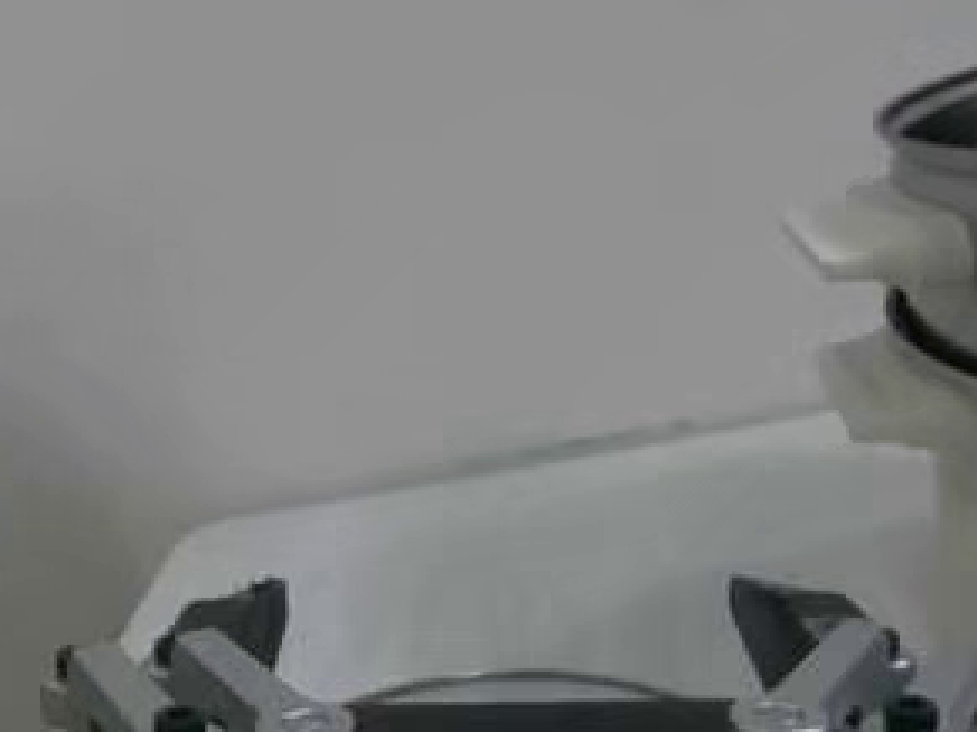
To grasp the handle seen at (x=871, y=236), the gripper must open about 5.6 centimetres.
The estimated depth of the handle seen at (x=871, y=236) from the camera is 35.1 centimetres.
